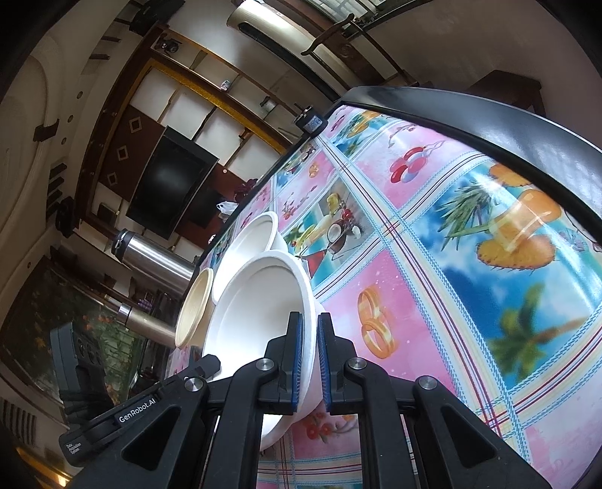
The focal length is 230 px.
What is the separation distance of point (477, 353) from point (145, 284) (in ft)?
12.687

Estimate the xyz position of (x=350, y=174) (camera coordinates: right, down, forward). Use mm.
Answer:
(49, -96, 250)

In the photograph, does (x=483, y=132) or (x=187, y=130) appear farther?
(x=187, y=130)

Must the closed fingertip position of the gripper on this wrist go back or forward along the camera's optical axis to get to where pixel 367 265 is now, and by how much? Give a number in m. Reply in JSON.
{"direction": "forward", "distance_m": 0.037}

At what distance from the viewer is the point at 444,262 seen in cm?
11.5

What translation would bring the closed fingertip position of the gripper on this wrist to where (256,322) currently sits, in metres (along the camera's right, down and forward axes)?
(-0.048, 0.022, 0.072)

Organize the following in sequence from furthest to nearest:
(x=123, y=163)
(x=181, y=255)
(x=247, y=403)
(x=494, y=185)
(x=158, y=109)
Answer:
(x=181, y=255) > (x=123, y=163) > (x=158, y=109) > (x=494, y=185) > (x=247, y=403)

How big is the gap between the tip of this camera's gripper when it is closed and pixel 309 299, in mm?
20

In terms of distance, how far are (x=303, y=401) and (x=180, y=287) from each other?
0.666 m

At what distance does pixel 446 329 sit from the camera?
0.097m

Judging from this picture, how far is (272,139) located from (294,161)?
1.841 meters

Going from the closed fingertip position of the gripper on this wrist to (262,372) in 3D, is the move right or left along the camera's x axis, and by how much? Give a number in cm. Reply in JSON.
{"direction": "left", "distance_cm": 1.7}

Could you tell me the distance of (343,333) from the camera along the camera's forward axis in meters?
0.155

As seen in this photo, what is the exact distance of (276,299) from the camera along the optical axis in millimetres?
184

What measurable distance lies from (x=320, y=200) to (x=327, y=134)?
219 millimetres

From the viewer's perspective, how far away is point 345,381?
75 millimetres

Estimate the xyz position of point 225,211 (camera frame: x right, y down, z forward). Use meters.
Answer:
(-0.859, -0.503, 2.307)

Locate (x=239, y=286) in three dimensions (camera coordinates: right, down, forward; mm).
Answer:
(-61, 25, 201)

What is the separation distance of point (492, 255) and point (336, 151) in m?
0.278

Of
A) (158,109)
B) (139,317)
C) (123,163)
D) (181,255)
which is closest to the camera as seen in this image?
(139,317)

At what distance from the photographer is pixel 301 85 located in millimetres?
1718

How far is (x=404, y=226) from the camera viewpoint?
0.152 m

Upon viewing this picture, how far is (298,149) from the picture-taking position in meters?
0.512

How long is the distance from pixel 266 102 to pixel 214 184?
1.037 m

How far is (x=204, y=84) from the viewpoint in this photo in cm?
153.6

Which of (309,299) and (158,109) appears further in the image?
(158,109)

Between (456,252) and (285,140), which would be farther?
(285,140)
